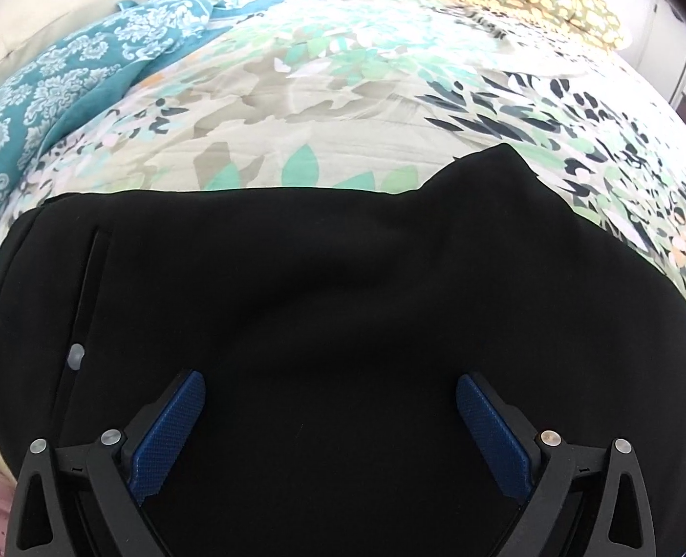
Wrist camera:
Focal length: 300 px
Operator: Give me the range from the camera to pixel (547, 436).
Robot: Approximately 6.3 centimeters.
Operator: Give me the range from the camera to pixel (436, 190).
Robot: Approximately 13.7 centimeters.
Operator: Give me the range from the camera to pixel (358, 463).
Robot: Approximately 9.3 centimeters.
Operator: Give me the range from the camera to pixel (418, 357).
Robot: Approximately 11.0 centimeters.
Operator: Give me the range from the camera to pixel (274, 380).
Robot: Approximately 10.7 centimeters.
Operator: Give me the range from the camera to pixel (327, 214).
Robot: Approximately 13.3 centimeters.
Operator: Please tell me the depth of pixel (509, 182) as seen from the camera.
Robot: Approximately 13.5 centimeters.
